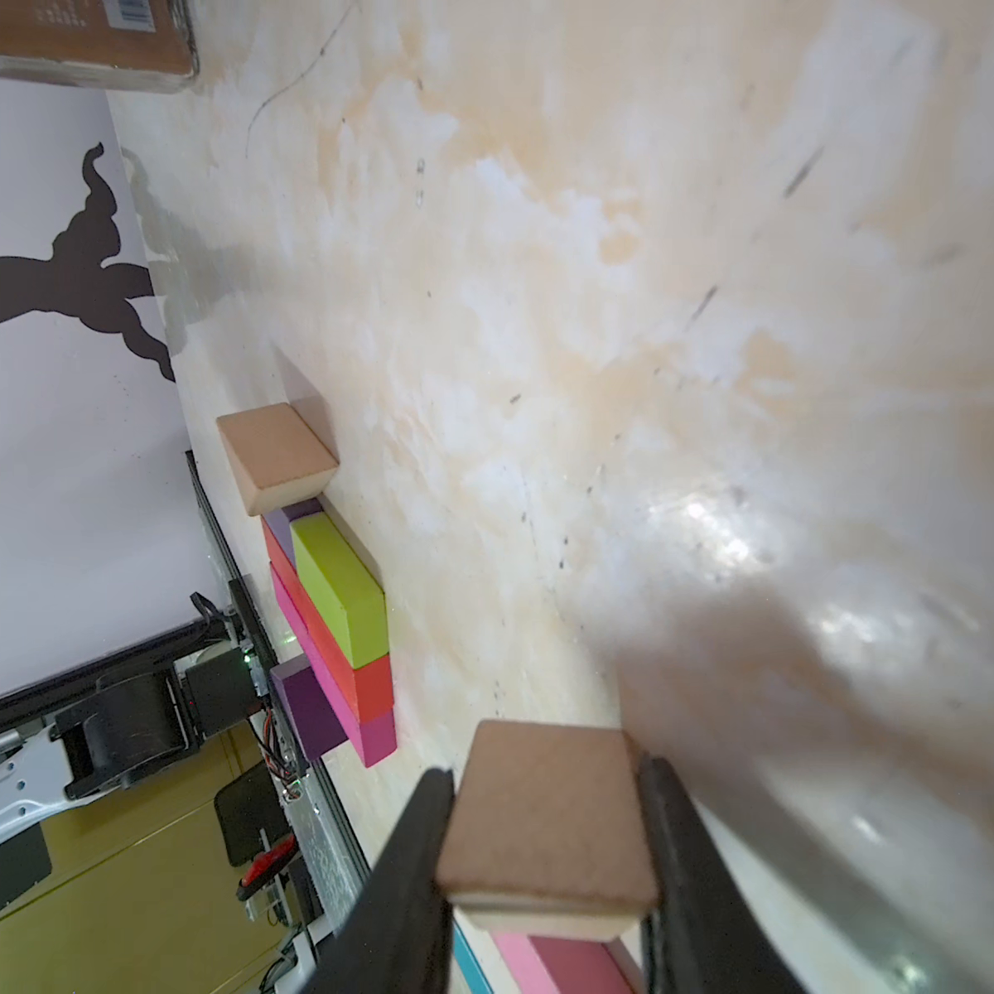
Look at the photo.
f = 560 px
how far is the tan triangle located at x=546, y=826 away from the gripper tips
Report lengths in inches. 0.7 in.
